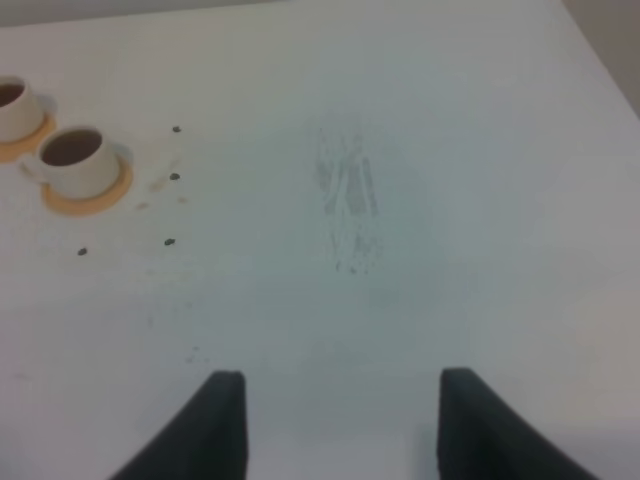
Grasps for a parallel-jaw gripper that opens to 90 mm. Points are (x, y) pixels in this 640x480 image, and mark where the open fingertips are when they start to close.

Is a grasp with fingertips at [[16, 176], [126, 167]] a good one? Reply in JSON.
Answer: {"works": true}

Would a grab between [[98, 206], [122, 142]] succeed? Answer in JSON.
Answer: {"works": true}

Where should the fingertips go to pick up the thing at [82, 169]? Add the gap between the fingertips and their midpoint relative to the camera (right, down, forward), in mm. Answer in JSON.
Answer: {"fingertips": [[22, 184], [129, 164]], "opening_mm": 85, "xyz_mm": [-202, -55, 504]}

